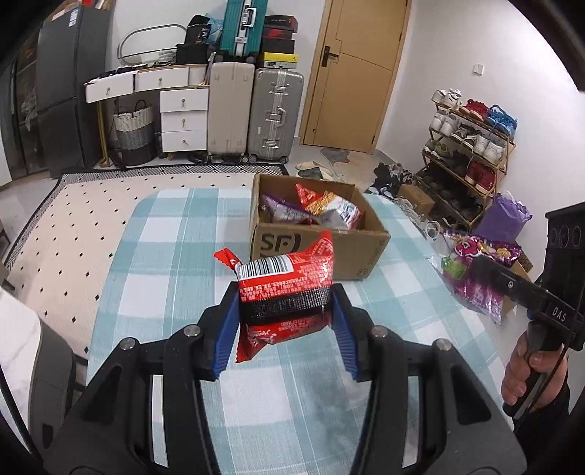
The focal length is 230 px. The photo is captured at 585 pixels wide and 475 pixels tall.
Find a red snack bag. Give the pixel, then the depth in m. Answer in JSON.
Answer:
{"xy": [283, 289], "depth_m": 0.112}

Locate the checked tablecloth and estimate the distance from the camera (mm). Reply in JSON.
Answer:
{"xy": [175, 256], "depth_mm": 347}

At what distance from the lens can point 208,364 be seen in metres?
0.063

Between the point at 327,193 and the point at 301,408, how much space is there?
1.111 ft

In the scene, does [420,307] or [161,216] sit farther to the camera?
[161,216]

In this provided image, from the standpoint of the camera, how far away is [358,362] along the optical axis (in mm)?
66

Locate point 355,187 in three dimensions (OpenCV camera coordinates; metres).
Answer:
(0.135, -0.082, 0.418)

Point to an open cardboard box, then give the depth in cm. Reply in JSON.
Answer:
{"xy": [350, 252], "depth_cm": 31.9}

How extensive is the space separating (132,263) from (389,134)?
260.6 cm

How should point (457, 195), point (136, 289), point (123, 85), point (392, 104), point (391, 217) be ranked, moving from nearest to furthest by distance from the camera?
point (136, 289) < point (391, 217) < point (123, 85) < point (457, 195) < point (392, 104)

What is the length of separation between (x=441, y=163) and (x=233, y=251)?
1.644 meters

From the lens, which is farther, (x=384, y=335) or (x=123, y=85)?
(x=123, y=85)

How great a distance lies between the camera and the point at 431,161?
1550mm

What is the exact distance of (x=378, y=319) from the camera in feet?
1.039

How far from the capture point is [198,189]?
50.8 centimetres

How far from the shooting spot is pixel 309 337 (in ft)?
0.924

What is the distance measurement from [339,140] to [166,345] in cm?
246.4

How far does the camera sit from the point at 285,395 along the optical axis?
0.215m

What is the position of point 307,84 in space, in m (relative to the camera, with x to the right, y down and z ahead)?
(0.193, -1.341, 1.767)

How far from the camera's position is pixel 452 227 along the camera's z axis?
1.300 m
